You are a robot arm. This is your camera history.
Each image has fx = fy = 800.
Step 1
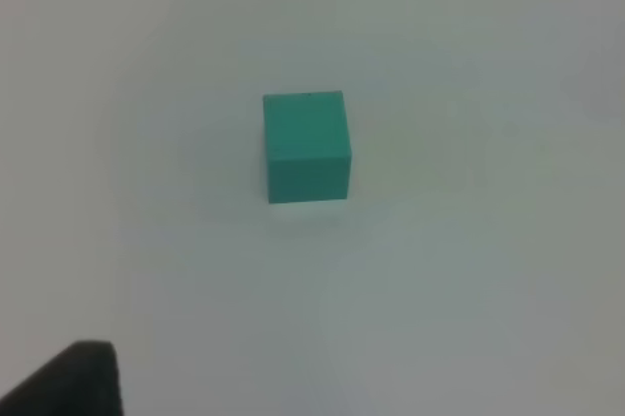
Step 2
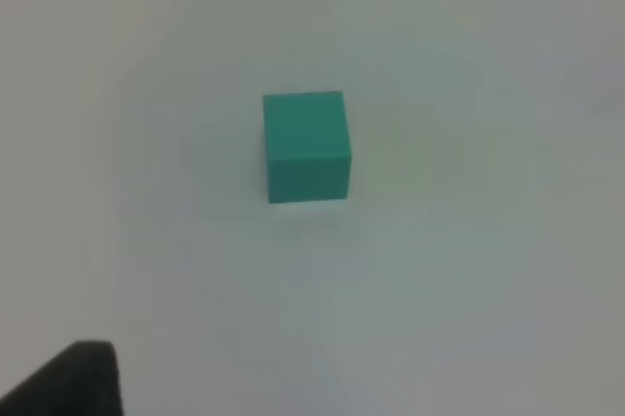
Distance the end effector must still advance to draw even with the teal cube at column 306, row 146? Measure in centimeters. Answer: 25.3
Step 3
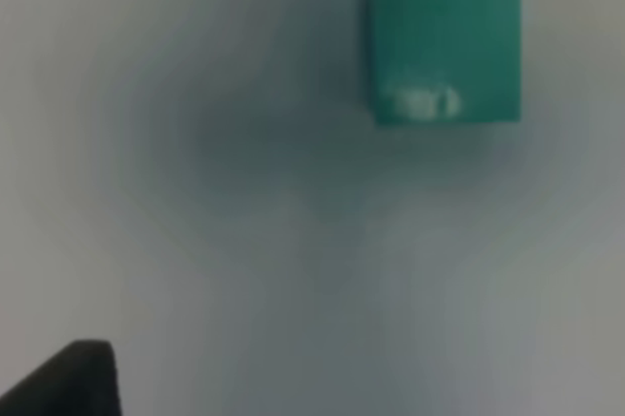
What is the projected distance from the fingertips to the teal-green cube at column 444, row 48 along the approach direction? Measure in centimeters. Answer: 11.4
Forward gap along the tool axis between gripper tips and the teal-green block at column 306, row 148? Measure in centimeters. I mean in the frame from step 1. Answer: 25.2
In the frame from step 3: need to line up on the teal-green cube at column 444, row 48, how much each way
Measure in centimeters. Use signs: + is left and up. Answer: [-1.7, +2.0]
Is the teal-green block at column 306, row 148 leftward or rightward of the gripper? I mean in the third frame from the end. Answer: left
